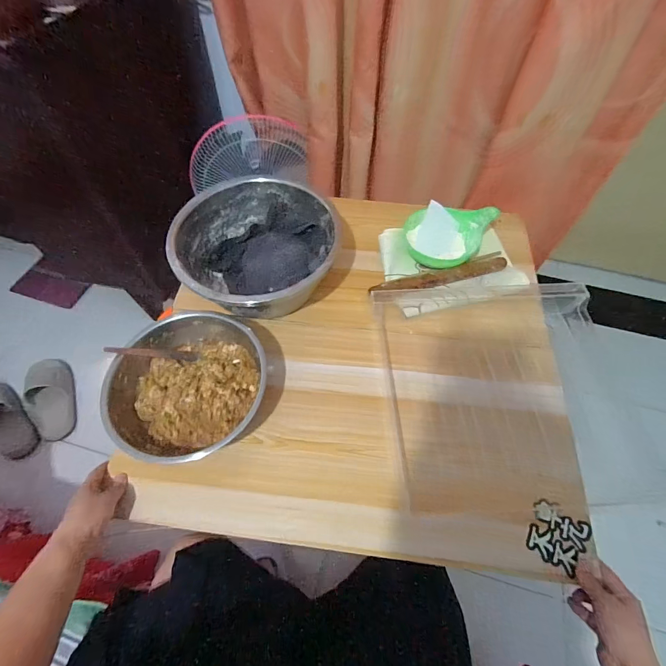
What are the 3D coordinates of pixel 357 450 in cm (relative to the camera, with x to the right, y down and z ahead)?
(3.8, 17.8, 54.4)

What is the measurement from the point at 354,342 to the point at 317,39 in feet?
2.36

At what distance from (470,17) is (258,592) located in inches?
46.79

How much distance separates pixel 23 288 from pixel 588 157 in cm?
197.3

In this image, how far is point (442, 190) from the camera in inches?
44.58

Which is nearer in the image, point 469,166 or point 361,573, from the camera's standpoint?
point 361,573

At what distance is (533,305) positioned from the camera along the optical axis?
2.184 feet

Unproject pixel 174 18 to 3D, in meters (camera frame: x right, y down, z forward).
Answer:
(-0.418, -0.829, 0.945)

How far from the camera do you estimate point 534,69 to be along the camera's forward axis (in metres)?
0.77

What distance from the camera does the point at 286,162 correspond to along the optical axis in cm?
107.1

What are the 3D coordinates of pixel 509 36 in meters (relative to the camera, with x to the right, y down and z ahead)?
(0.384, -0.646, 0.780)

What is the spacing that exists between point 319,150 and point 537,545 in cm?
102.9

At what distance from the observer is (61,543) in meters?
0.40

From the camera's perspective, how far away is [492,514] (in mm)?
509

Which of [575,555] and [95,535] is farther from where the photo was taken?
[575,555]

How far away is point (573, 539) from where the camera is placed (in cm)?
48.9

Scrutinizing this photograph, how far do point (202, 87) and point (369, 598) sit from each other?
141.0 cm

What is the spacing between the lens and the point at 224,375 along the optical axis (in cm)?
56.9

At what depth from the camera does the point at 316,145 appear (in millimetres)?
1024

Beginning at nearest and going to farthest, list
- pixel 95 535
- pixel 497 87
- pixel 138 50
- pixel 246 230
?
pixel 95 535 → pixel 246 230 → pixel 497 87 → pixel 138 50

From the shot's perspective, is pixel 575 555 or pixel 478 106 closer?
pixel 575 555

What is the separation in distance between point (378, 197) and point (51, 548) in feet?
3.69

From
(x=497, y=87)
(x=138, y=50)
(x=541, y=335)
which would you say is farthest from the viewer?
(x=138, y=50)
